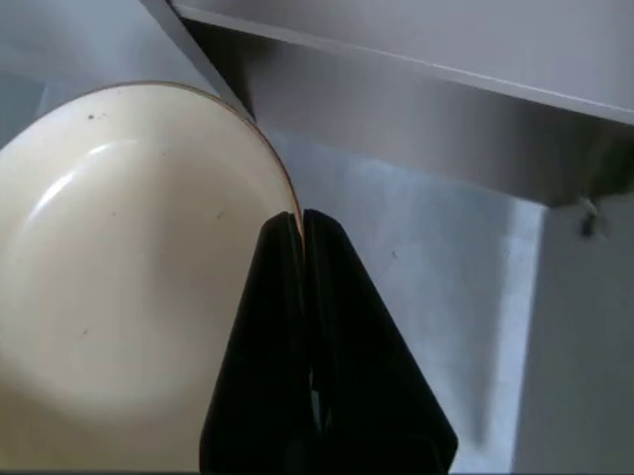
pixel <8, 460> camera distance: 15 cm
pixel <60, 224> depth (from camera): 20 cm
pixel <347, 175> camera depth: 74 cm
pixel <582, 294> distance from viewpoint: 46 cm
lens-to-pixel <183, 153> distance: 19 cm
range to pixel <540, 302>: 56 cm
